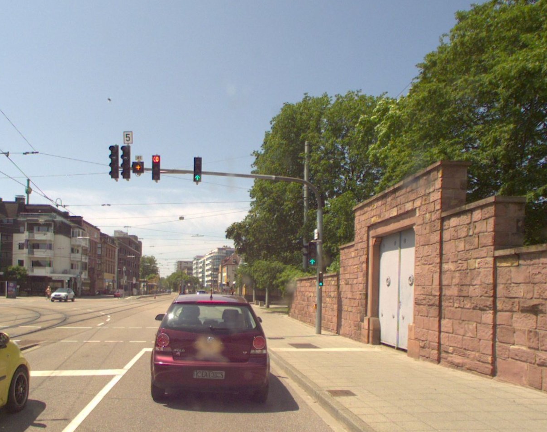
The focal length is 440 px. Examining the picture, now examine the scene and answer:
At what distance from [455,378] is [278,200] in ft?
60.1

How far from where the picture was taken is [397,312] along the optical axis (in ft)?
36.8

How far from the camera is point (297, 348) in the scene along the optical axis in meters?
10.9

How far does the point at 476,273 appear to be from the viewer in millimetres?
7918

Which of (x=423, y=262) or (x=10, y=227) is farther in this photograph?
(x=10, y=227)

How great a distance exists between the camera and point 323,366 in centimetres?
819

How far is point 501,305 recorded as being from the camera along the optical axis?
7307 mm

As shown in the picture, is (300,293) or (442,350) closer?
(442,350)

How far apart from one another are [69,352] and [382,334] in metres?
8.06

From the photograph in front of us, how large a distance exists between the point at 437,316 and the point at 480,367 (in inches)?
58.3

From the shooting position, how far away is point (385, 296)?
12028 millimetres

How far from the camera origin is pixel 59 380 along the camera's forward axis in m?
6.38

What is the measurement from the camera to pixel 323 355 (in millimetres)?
9630

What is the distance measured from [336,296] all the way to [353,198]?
1135 centimetres

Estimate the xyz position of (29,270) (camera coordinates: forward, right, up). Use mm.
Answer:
(65223, -39544, -8349)

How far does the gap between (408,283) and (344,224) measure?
34.3ft

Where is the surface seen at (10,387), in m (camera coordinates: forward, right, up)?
(4.55, -3.11, -1.97)

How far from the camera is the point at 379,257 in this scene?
12688 millimetres

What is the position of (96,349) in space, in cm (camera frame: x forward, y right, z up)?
(994, -437, -321)

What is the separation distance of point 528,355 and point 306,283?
533 inches

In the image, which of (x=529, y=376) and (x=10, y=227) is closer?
(x=529, y=376)

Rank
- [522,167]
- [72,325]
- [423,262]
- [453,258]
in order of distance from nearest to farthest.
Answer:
[453,258]
[423,262]
[522,167]
[72,325]

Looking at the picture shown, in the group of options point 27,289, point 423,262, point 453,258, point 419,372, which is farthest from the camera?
point 27,289
